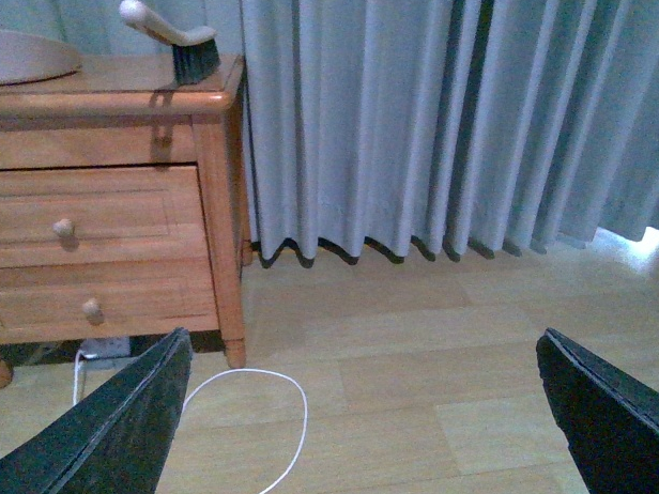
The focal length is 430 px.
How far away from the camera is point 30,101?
19.71 inches

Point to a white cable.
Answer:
(305, 417)

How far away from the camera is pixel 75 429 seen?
0.222 feet

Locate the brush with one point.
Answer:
(182, 42)

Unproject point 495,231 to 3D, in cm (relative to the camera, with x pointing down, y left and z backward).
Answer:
(-3.9, -41.2, -105.5)

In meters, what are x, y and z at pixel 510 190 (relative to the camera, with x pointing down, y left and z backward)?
(-0.132, -0.426, -1.002)

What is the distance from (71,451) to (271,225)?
926 mm

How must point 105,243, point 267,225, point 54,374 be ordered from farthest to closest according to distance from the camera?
point 267,225
point 54,374
point 105,243

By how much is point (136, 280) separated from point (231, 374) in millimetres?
271

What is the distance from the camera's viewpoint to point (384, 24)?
826 mm

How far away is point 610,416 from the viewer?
0.255ft

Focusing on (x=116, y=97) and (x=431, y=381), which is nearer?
(x=116, y=97)

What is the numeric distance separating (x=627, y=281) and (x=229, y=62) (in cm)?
108.2

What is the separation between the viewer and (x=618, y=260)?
3.811ft

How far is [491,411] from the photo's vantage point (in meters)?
0.761

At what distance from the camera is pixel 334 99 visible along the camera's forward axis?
88.4 centimetres

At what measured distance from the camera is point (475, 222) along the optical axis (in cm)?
109.1

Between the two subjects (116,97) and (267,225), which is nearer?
(116,97)

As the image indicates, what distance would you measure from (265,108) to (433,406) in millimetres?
659
